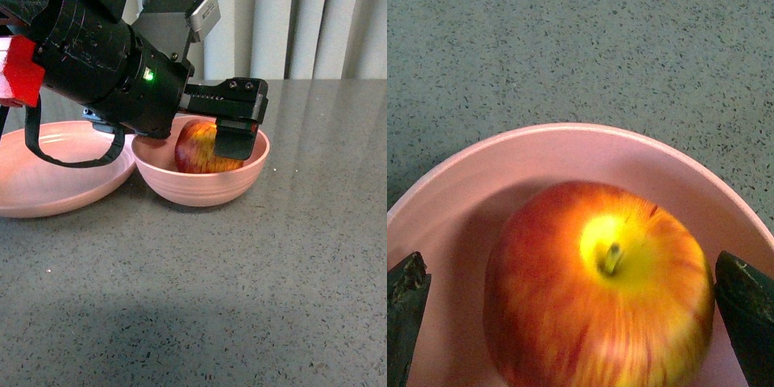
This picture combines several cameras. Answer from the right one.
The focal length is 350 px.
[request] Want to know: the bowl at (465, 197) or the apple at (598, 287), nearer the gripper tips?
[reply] The apple.
